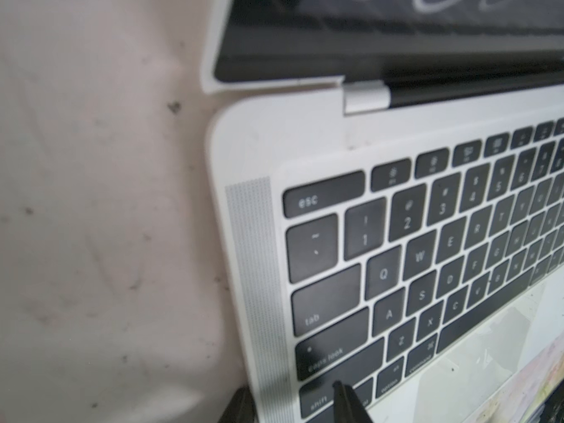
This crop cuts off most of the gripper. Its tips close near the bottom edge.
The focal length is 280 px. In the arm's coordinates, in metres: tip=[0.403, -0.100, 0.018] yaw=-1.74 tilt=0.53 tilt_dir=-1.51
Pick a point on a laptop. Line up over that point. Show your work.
Laptop: at (417, 167)
Where the gripper would land: (294, 402)
Gap right in the image ~ 0.042 m
Gap up in the image ~ 0.071 m
Image right, in the arm's axes = (cos(yaw), sin(yaw)) = (cos(-1.74), sin(-1.74)) = (-0.168, -0.986)
Image up, in the arm's axes = (-sin(yaw), cos(yaw)) = (0.986, -0.168)
Move = gap right * image right + gap up * image up = 0.042 * (-0.168, -0.986) + 0.071 * (0.986, -0.168) = (0.063, -0.053) m
New position = tip + move = (0.403, -0.100) + (0.063, -0.053) = (0.466, -0.153) m
Length of the move = sqrt(0.063**2 + (-0.053)**2) = 0.082 m
Already lined up (within 0.02 m)? 0.082 >= 0.02, so no
